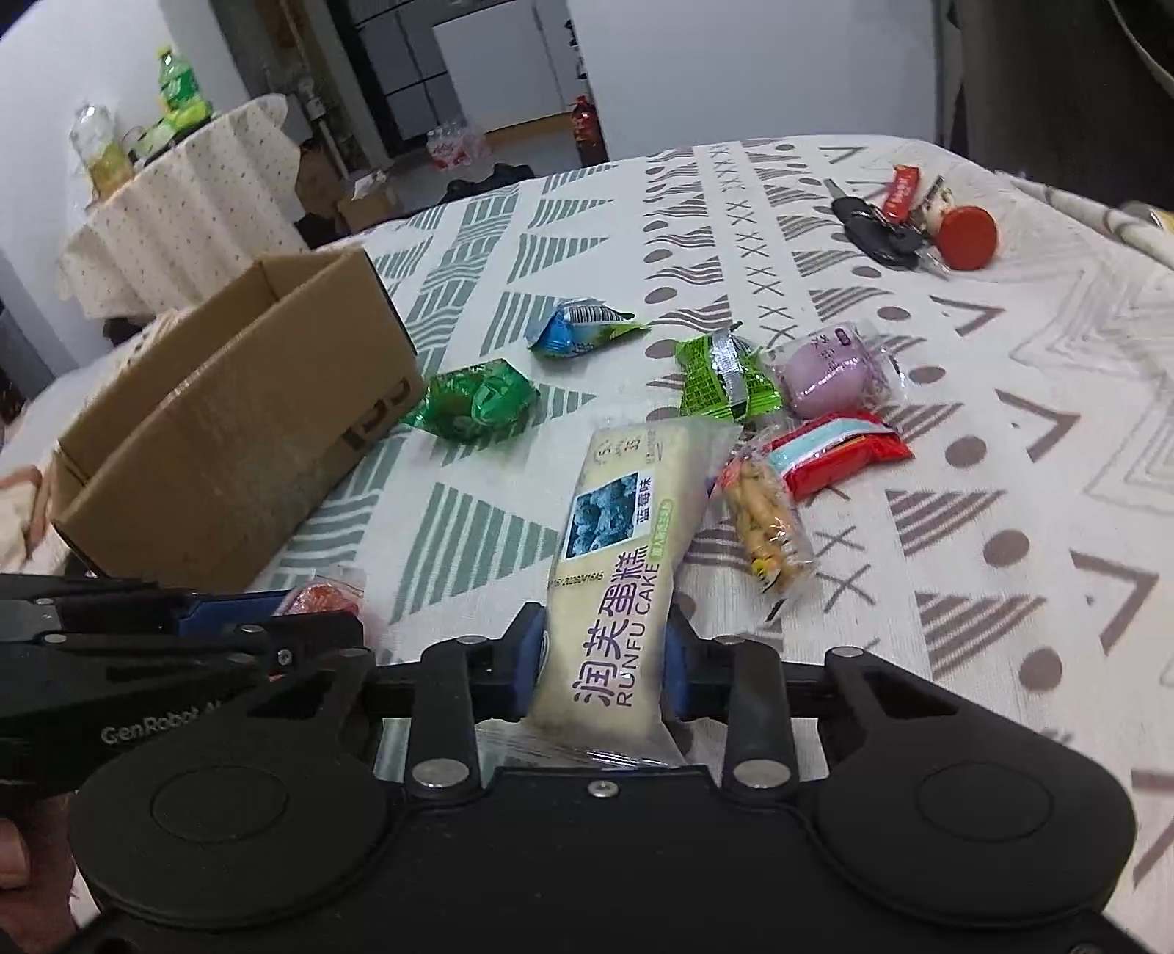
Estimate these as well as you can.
**The blue packet near (x=580, y=326) — how wide is it in reality?
A: 1.2 centimetres
B: 2.7 centimetres**
B

**Which is the far one, the blue packet near (x=580, y=326) or the bright green packet near (x=727, y=385)?
A: the blue packet
B: the bright green packet**
A

**Next, the distance between the blue packet near (x=580, y=326) and the bright green packet near (x=727, y=385).
A: 8.8 centimetres
B: 4.9 centimetres**
A

**How long does the blue packet near (x=580, y=326) measure from end to end?
A: 3.1 centimetres
B: 1.9 centimetres
C: 4.9 centimetres**
C

